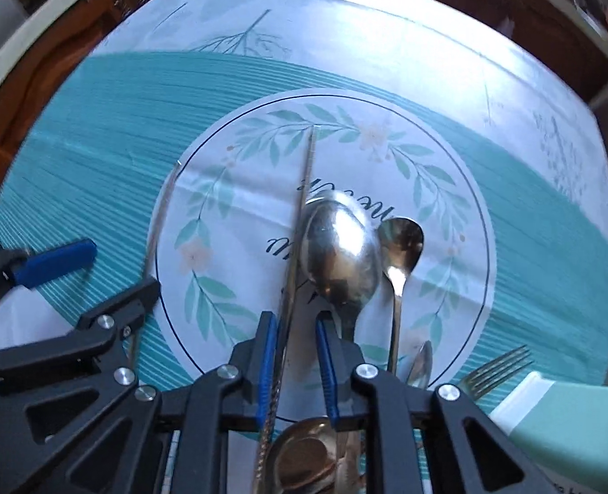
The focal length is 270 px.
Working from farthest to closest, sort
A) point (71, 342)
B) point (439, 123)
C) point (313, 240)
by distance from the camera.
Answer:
point (439, 123) > point (313, 240) > point (71, 342)

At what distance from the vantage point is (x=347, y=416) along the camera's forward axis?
6.5 centimetres

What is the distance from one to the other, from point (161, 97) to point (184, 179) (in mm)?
84

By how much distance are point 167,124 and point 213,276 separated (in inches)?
4.46

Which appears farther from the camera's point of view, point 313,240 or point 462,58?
point 462,58

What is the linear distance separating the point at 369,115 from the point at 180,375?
0.192 meters

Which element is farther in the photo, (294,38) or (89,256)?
(294,38)

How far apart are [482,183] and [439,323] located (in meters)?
0.096

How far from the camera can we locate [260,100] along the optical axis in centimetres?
16.2

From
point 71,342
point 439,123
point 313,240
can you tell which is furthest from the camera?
point 439,123

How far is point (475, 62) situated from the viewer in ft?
0.588

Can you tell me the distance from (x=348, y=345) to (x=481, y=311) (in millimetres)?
93

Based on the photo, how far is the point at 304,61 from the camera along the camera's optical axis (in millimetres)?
171

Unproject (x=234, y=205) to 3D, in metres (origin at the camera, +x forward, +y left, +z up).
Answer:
(0.145, 0.038, 0.023)

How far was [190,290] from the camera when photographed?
0.135m

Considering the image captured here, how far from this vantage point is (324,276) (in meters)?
0.122

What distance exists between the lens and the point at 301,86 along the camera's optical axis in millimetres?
164

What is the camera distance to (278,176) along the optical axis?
5.85 inches

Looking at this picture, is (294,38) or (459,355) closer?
(459,355)

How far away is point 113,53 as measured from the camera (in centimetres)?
18.6

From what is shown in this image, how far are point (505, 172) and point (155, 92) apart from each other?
272mm

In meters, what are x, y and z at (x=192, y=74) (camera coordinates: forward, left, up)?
(0.170, 0.086, 0.135)

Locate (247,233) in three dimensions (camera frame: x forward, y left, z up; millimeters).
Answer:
(141, 30, 7)
